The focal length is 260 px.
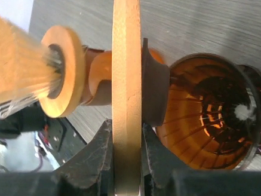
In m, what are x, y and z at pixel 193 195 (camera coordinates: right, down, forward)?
(0.008, 0.013, 0.034)

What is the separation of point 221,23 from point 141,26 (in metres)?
0.131

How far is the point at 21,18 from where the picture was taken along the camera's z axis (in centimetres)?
75.4

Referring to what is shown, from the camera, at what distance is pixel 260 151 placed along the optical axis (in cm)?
24.5

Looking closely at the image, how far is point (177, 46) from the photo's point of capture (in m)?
0.331

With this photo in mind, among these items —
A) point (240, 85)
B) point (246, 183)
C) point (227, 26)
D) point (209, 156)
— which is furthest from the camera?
point (227, 26)

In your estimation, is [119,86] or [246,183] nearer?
[246,183]

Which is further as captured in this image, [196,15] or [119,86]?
[196,15]

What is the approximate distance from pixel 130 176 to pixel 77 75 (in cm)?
15.7

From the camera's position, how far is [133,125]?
103 millimetres

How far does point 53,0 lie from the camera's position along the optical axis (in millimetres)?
609

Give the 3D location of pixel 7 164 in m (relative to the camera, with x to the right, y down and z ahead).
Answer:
(-0.418, 0.226, 0.881)

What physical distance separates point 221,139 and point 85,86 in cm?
14.4

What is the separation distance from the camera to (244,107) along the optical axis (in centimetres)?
24.2

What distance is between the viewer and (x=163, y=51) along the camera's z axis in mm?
349

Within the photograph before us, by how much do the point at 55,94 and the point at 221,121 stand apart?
0.564 ft

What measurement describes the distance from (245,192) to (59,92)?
250 millimetres

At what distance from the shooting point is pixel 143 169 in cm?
8.7

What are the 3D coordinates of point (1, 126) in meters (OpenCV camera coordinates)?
(-0.260, 0.058, 0.525)

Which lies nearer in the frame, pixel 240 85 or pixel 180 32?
pixel 240 85

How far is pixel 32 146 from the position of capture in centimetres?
71.6

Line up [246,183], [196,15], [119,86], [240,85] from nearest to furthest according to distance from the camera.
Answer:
[246,183]
[119,86]
[240,85]
[196,15]

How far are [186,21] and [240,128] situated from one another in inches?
5.94
